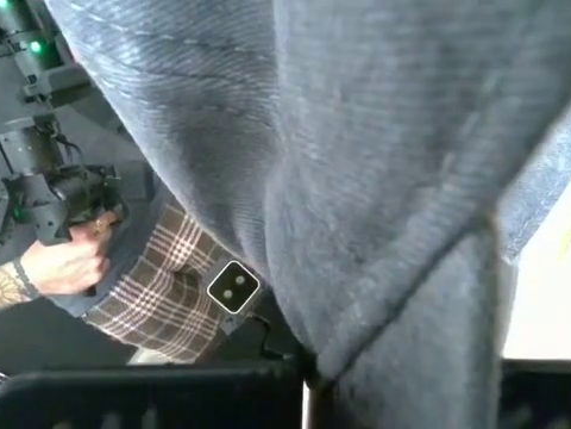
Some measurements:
(1) From the camera, how far is the spot at pixel (552,315)? Tell me briefly.
Solution: Looks like 21.9 centimetres.
(2) the depth at the spot at pixel (313,199)? Tell me briefly.
Solution: Roughly 6.7 centimetres from the viewpoint.
(3) Is the spot at pixel (466,105) more remote from the camera than the spot at pixel (217,210)?
Solution: no
(4) Need depth of the spot at pixel (115,29) from the camera. Tell me briefly.
Solution: The depth is 7.4 centimetres.
(5) Does the spot at pixel (174,91) fall at a range of less than 4 centimetres from the camera?
Solution: no
(6) Measure the straight-line distance from the spot at pixel (313,199) to the spot at pixel (115,29). Tell me briefly.
Solution: Around 5.1 centimetres, point to point.
(7) What is the depth value of the spot at pixel (300,238)? Tell me briefly.
Solution: Close to 7.2 centimetres.
(8) The spot at pixel (552,315) is how far from the spot at pixel (174,91)? Tell me briefly.
Solution: Best guess: 23.7 centimetres.
